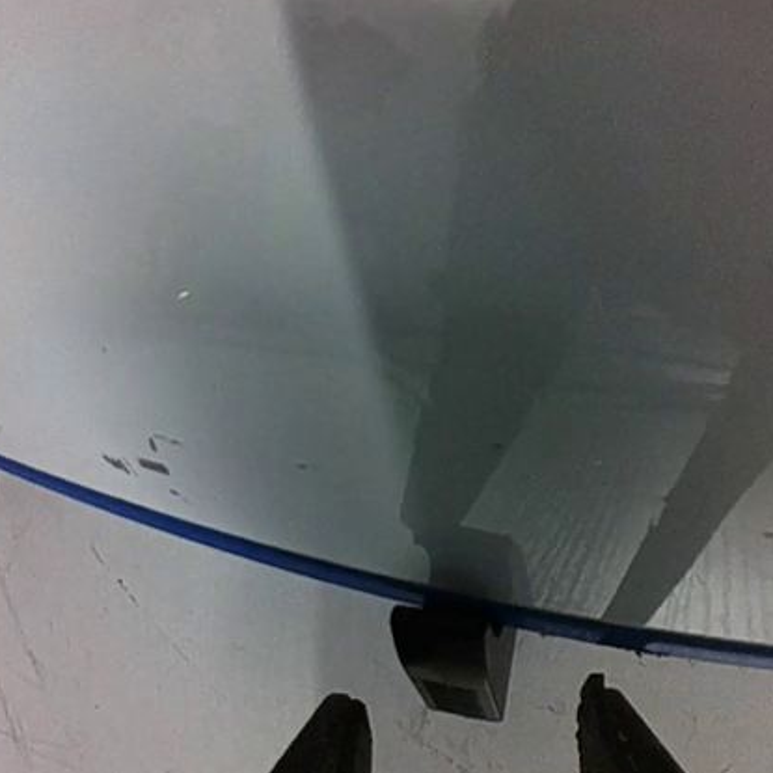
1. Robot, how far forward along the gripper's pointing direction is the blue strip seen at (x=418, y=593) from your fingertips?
0.8 centimeters
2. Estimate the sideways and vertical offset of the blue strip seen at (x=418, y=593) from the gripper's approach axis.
left: 1.0 centimeters / up: 2.1 centimeters
